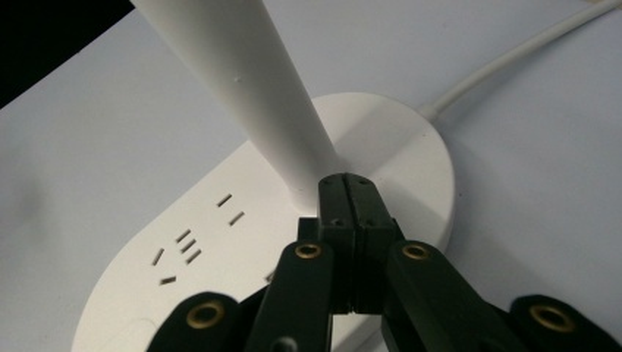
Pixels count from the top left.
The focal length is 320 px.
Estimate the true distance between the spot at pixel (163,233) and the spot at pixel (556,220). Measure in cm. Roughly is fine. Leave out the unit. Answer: 17
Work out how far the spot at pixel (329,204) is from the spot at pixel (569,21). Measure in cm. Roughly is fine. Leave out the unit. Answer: 17
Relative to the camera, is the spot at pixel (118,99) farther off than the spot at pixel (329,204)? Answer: Yes.
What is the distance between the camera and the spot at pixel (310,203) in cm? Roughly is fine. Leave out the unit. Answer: 12
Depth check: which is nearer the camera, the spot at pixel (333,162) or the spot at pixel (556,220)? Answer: spot at pixel (333,162)
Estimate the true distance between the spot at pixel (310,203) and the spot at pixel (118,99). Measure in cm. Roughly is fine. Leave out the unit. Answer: 25
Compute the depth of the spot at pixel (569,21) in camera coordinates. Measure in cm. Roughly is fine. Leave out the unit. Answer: 16
